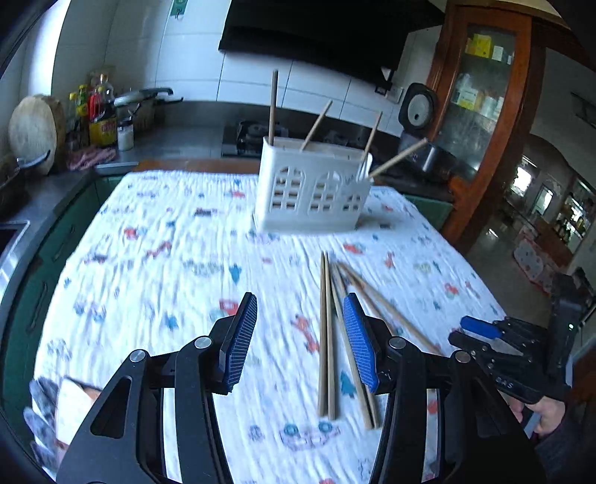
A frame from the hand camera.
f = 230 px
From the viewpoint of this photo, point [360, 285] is 326 mm away.
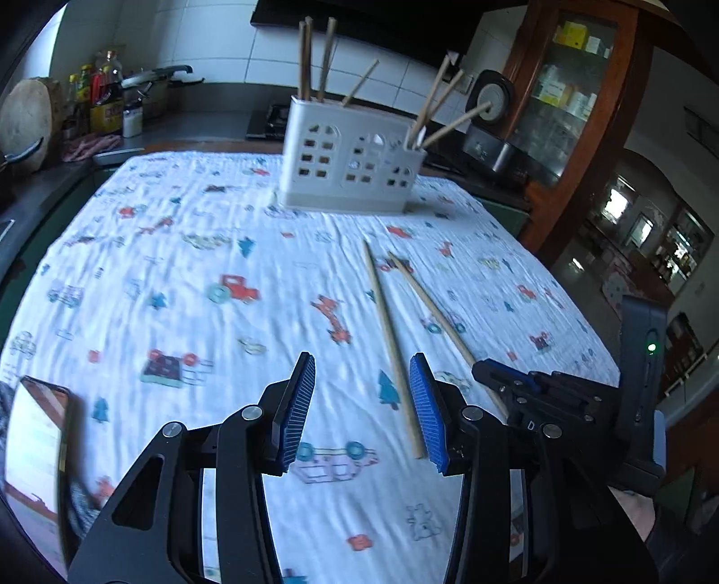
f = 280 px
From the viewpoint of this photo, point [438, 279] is 317 mm away.
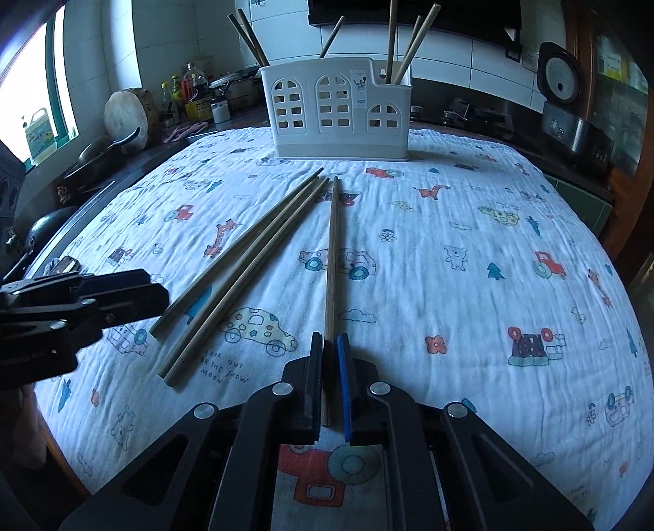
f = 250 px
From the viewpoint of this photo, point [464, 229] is 194 mm away.
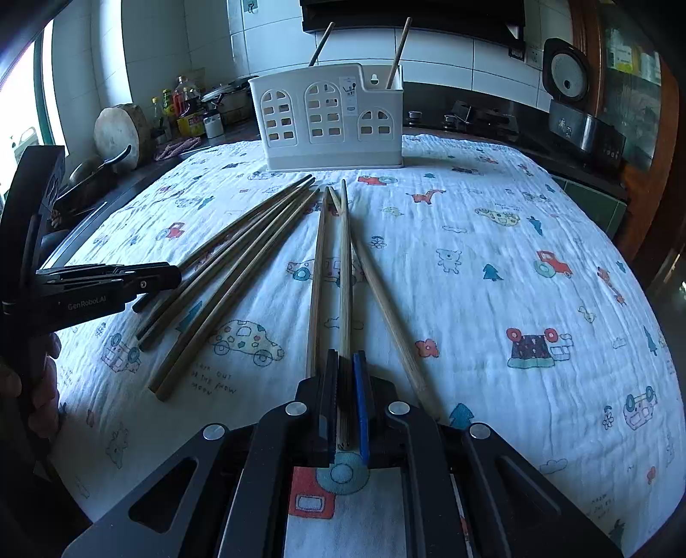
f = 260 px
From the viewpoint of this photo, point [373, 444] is 63 mm away.
